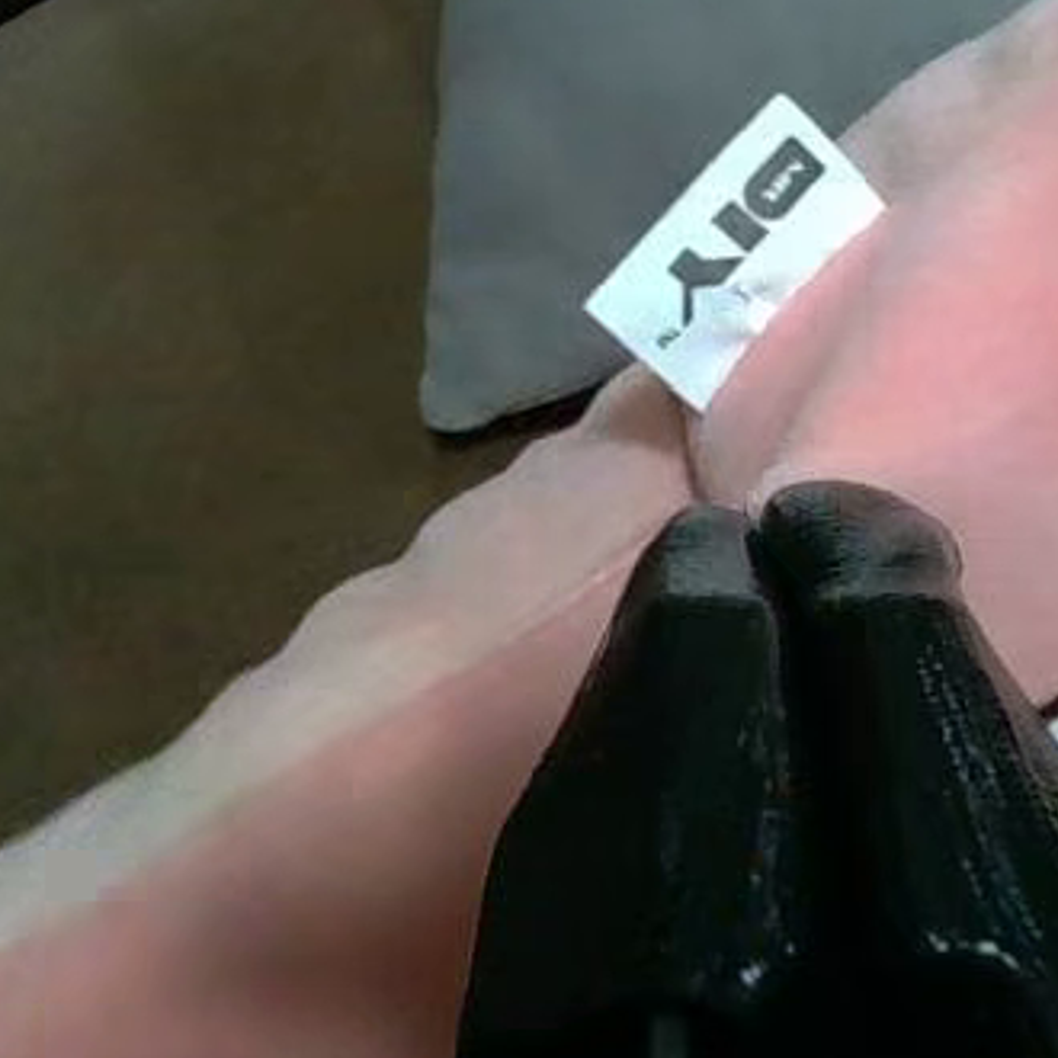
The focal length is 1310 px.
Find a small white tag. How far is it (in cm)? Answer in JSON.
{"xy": [764, 216], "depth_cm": 15.2}
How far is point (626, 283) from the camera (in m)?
0.16
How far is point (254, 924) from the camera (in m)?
0.14
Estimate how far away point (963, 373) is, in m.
0.13
